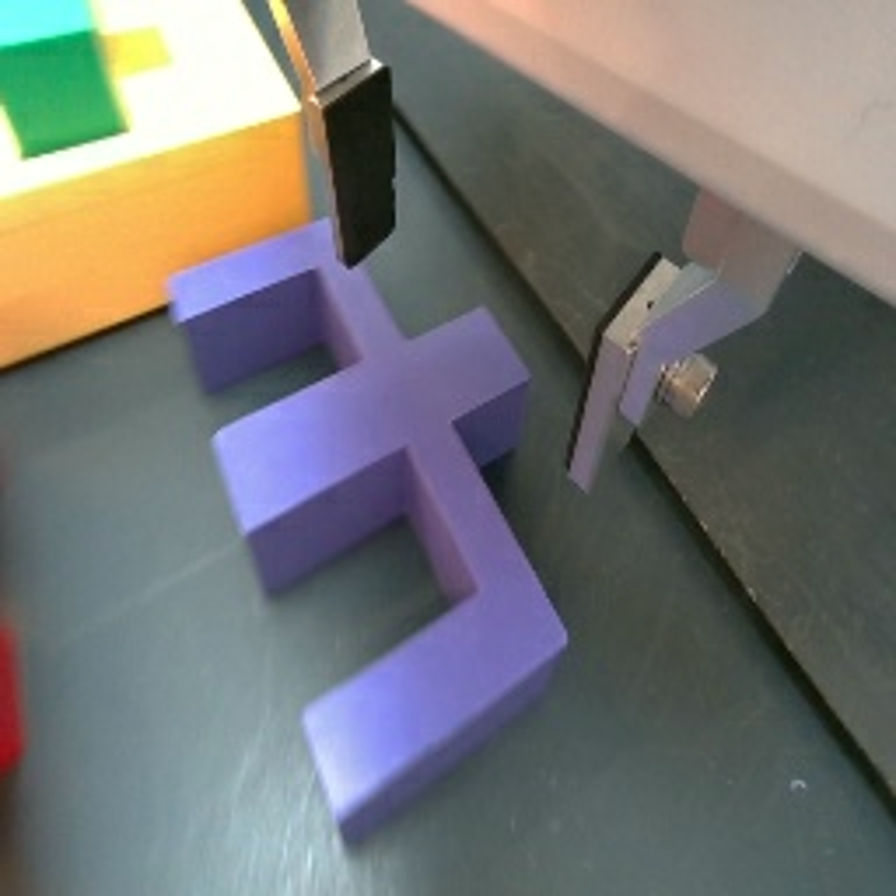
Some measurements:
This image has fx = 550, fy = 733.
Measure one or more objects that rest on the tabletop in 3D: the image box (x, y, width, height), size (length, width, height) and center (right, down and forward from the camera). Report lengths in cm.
purple plastic block: [172, 220, 395, 616]; [15.4, 9.8, 3.0]; [-2.2, 0.1, 18.7] cm

